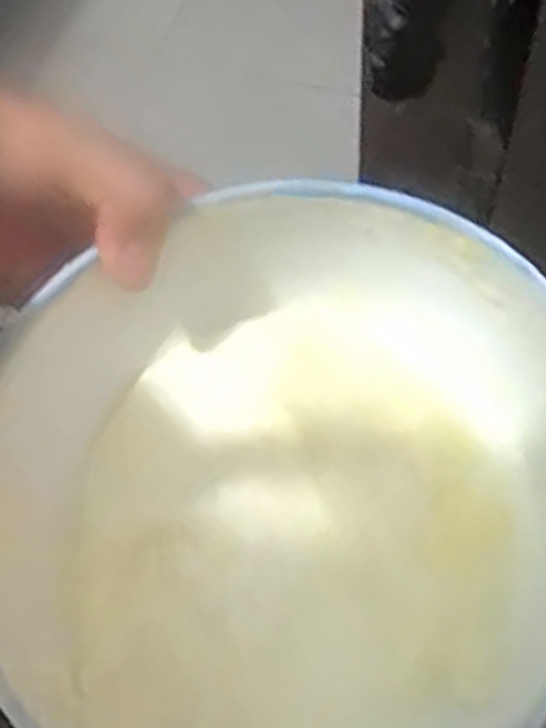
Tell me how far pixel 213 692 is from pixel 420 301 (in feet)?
0.448

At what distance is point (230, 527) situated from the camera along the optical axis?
295mm

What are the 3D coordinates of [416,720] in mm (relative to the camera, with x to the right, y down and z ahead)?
(40, 99, 266)

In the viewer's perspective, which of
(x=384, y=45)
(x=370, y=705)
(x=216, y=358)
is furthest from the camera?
(x=216, y=358)

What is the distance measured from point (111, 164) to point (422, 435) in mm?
128

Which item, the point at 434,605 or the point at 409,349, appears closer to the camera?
the point at 434,605

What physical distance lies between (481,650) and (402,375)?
0.315 ft

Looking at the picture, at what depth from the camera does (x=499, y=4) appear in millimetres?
313

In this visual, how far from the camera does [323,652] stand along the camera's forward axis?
0.910ft

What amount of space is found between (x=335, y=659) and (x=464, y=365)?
0.329 feet

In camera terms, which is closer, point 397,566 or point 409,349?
point 397,566

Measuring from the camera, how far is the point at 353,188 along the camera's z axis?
0.300 meters

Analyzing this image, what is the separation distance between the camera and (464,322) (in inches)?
12.01

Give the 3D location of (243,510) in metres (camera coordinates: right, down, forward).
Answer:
(-0.009, 0.045, 0.297)

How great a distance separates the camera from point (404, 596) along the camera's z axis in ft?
0.916

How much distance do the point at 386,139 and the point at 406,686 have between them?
0.704 ft

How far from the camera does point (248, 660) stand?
10.98 inches

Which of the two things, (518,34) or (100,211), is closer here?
(100,211)

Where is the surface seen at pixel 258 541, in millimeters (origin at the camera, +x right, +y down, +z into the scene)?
(-4, 54, 293)

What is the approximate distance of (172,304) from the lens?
314 millimetres

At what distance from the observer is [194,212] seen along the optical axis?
29.8 centimetres

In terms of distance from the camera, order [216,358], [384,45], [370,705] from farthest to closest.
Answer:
[216,358] → [384,45] → [370,705]
